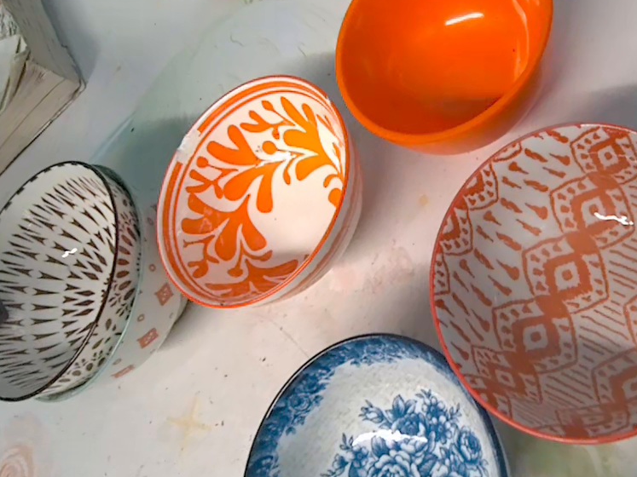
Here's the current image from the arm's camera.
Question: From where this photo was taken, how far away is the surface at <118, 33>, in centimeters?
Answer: Looks like 52 centimeters.

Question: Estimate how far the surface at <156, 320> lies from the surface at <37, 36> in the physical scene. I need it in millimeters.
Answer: Around 295 millimeters, point to point.

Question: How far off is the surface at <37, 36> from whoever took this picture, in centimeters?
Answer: I'd estimate 52 centimeters.

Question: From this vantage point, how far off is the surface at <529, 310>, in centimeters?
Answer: The depth is 25 centimeters.

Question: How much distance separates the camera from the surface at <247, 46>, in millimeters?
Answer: 428 millimeters from the camera.

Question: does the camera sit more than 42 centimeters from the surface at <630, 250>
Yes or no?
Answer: No

